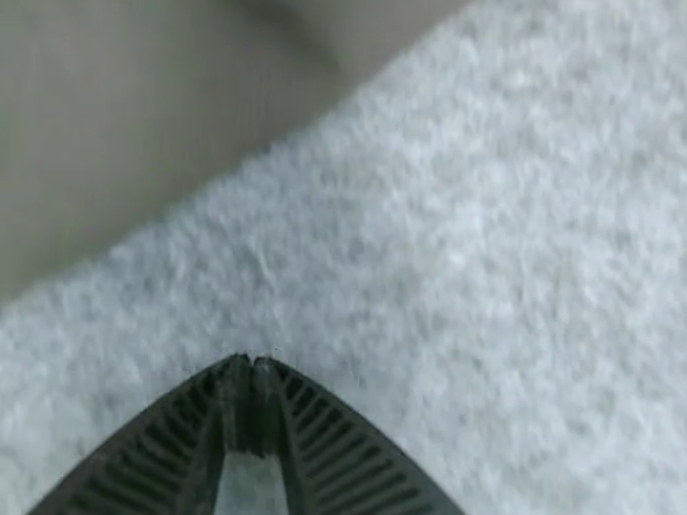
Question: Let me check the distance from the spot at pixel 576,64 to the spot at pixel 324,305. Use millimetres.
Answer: 90 millimeters

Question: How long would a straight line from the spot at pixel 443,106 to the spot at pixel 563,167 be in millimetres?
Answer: 33 millimeters

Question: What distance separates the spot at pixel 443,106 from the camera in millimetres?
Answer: 154 millimeters

